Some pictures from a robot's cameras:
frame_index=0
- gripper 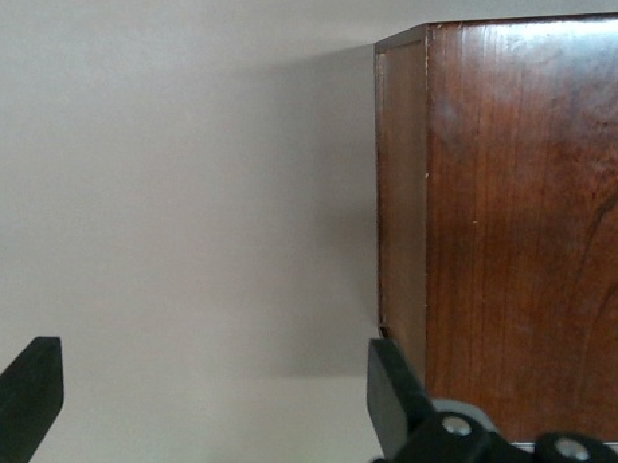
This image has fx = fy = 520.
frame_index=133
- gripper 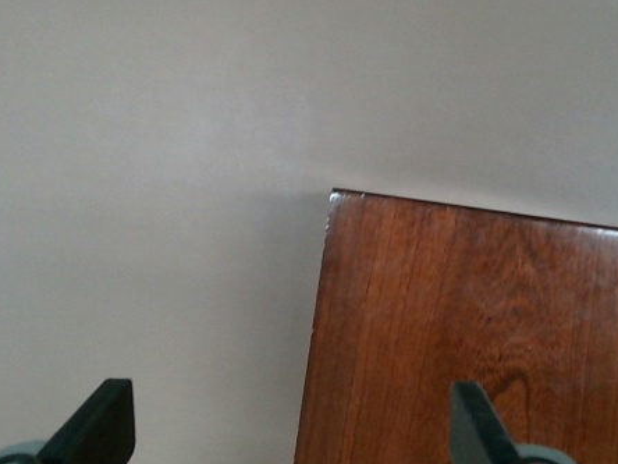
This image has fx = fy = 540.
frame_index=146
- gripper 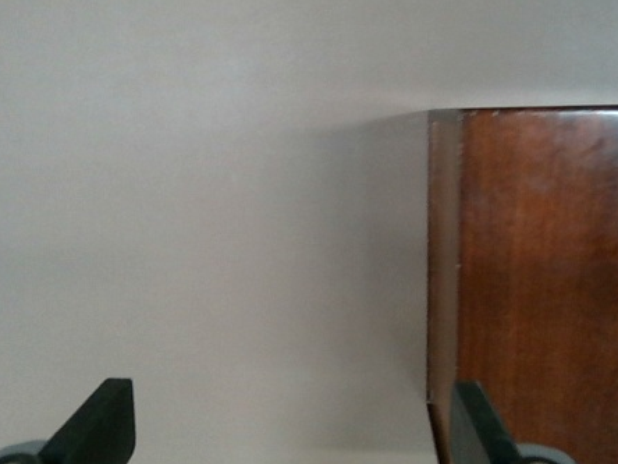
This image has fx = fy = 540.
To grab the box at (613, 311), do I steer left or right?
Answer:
right
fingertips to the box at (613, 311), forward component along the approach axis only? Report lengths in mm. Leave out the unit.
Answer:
224
